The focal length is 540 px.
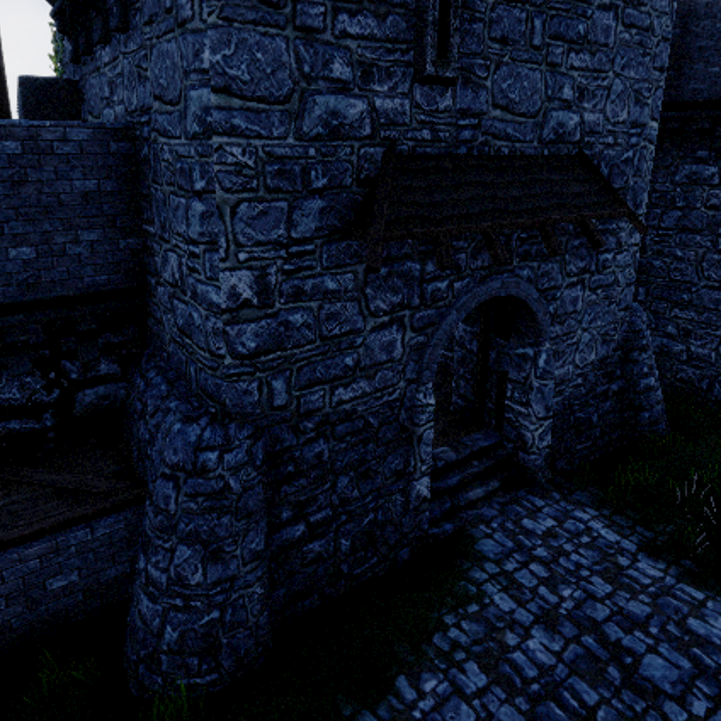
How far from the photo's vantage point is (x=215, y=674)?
7.12 m

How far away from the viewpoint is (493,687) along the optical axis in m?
7.24

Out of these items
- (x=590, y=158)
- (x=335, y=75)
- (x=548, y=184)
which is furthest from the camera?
(x=590, y=158)

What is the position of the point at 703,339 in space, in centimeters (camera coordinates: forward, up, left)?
(1552, 68, -958)

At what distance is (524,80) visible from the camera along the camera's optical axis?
824cm

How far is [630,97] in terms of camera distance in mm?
9983

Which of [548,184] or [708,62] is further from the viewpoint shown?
[708,62]

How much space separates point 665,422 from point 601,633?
7051 millimetres

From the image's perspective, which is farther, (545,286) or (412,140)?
(545,286)

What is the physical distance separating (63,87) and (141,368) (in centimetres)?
653

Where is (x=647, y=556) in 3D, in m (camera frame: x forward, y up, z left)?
(9.67, -3.18, -4.75)

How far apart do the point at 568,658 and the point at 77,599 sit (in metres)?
6.67

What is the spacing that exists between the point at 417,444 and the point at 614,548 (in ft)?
12.6

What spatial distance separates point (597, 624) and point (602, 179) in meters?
7.16

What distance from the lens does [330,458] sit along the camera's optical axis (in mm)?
8122

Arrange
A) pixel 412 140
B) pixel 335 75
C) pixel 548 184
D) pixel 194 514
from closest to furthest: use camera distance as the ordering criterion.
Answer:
1. pixel 335 75
2. pixel 194 514
3. pixel 412 140
4. pixel 548 184

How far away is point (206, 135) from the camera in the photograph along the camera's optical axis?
5.89 metres

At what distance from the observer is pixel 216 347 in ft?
22.6

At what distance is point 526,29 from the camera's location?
7.92m

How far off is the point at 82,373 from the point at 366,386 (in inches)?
194

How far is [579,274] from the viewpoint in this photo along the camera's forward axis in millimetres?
10726

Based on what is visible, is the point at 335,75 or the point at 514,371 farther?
the point at 514,371

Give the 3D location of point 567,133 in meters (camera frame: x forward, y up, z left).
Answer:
(9.22, 4.02, -3.64)
